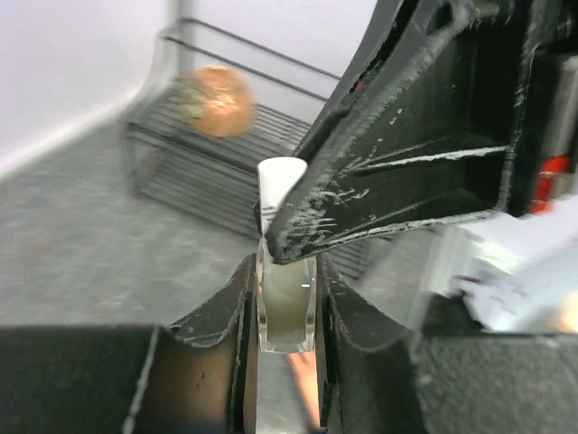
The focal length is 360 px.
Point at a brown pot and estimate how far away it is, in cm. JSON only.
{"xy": [219, 106], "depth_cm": 53.8}
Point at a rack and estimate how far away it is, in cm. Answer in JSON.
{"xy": [201, 175], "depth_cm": 68.5}
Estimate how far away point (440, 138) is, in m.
0.12
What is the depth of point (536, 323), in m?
0.43
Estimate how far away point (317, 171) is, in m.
0.11
